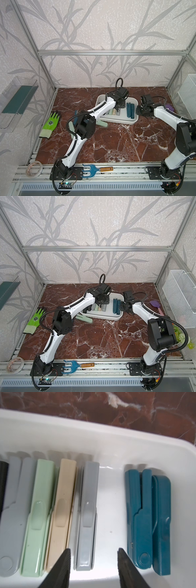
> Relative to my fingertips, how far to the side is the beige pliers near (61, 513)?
41 millimeters left
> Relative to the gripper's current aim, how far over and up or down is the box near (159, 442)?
82 millimeters right, then 76 millimeters up
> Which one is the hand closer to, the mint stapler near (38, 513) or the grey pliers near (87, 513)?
The grey pliers
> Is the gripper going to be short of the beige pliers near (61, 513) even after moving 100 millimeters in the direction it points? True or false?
False
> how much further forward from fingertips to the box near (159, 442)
88 millimeters
